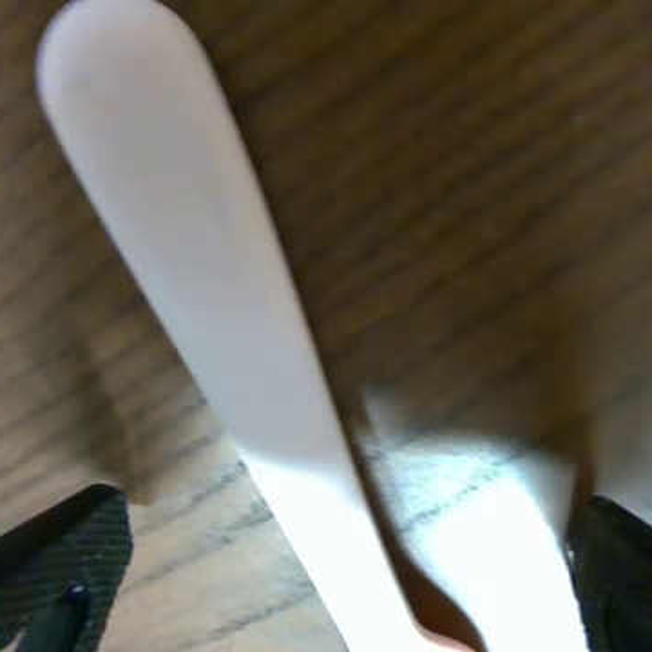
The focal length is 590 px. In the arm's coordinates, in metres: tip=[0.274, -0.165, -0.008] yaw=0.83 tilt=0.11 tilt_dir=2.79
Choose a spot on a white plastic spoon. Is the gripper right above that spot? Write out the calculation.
White plastic spoon: at (127, 87)
Where the gripper would land: (346, 518)
Gap right in the image ≈ -0.030 m
Gap up in the image ≈ 0.068 m
Image right, in the arm's axes = (cos(yaw), sin(yaw)) = (cos(0.83), sin(0.83)) = (0.675, 0.738)
Image up, in the arm's axes = (-sin(yaw), cos(yaw)) = (-0.738, 0.675)
Move = gap right × image right + gap up × image up = -0.030 × (0.675, 0.738) + 0.068 × (-0.738, 0.675) = (-0.070, 0.024) m
Goal = tip + move = (0.274, -0.165) + (-0.070, 0.024) = (0.204, -0.141) m
Distance to move = √((-0.070)² + 0.024²) = 0.074 m
Lined up (within 0.02 m)? 0.074 ≥ 0.02, so no
